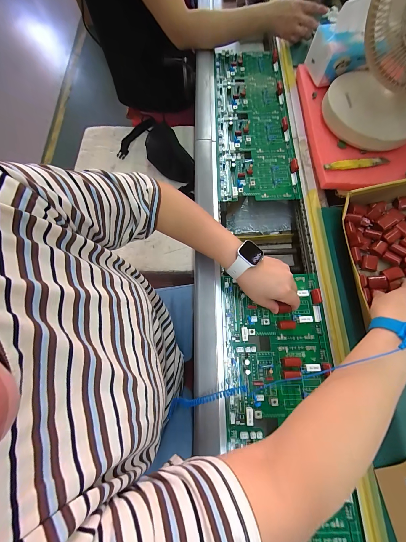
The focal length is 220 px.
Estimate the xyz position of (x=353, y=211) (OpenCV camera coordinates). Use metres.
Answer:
(0.273, -0.107, 0.392)

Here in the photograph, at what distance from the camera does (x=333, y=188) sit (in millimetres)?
427

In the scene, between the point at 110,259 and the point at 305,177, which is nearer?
the point at 110,259

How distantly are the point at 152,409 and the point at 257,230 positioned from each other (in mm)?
414

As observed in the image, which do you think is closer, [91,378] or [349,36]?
[91,378]

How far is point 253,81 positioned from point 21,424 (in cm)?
76.6

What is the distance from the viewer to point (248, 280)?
13.10 inches

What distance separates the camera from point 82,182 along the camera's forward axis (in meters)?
0.27

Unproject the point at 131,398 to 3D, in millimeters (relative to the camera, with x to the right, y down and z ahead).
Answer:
(-73, 131, 238)

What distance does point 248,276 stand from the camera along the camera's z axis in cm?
33.2

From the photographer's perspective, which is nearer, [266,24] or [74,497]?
[74,497]

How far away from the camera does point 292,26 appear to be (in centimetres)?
56.9

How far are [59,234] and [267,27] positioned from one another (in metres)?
0.77

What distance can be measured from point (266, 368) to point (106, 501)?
0.848 feet

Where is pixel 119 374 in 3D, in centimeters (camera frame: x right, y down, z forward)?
(-8.4, 10.6, 23.6)

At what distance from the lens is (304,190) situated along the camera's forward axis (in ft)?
1.49

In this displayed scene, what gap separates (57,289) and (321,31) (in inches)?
27.02

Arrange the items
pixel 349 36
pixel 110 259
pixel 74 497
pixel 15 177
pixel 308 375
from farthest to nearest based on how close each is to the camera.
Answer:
1. pixel 349 36
2. pixel 308 375
3. pixel 110 259
4. pixel 15 177
5. pixel 74 497

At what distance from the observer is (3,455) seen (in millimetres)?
157

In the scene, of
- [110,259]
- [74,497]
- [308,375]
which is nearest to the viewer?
[74,497]

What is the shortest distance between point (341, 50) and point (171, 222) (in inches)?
18.78

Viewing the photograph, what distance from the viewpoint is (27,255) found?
8.15 inches

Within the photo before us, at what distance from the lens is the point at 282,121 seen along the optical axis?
506 mm
